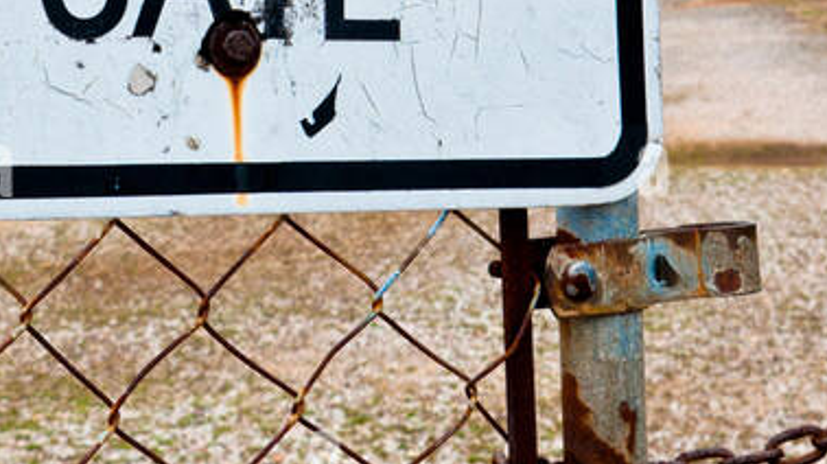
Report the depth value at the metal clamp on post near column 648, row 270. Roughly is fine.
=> 98 cm.
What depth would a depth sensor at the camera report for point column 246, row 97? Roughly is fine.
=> 92 cm.
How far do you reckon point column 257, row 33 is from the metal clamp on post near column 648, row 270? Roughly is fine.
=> 22 cm.
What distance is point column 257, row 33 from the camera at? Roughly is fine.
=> 92 cm.
